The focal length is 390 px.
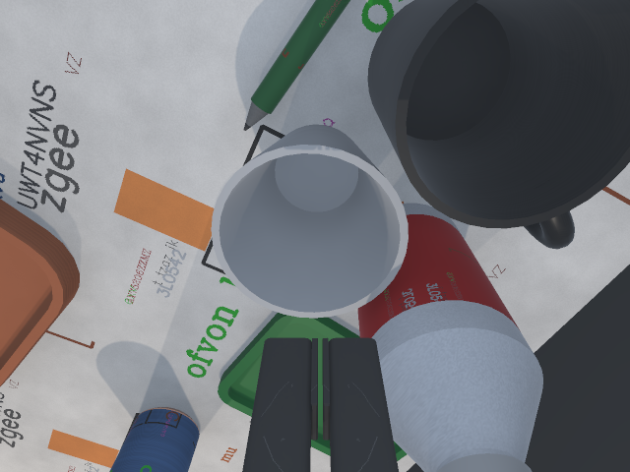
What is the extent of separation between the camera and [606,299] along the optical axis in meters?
0.589

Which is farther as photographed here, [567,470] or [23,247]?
[567,470]

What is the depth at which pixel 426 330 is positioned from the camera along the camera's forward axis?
5.30 inches

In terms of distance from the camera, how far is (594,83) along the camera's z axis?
125mm

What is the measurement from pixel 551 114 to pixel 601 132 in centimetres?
3.1

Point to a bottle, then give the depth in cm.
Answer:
(452, 357), 12.8 cm

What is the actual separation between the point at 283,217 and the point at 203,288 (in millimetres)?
88

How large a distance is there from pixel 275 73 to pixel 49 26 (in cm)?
11.1

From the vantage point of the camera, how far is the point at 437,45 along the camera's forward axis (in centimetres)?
18.2

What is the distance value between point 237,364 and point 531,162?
0.221m

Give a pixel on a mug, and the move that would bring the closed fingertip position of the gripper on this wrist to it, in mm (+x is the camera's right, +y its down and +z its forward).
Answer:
(507, 106), offset (87, -88, 87)

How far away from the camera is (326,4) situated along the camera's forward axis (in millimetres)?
169

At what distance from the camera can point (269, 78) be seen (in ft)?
0.607

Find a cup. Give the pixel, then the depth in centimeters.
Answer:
[310, 226], 21.3 centimeters

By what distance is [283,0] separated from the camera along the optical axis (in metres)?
0.179

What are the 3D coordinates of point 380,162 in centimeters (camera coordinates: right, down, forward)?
(3.5, -4.0, 21.3)

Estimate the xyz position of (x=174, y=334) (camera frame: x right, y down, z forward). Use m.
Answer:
(-0.099, 0.070, 0.279)

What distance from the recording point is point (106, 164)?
220mm

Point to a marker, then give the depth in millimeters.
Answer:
[293,57], 179 millimeters

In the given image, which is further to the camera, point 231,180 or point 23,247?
point 23,247

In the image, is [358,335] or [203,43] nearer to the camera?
[203,43]
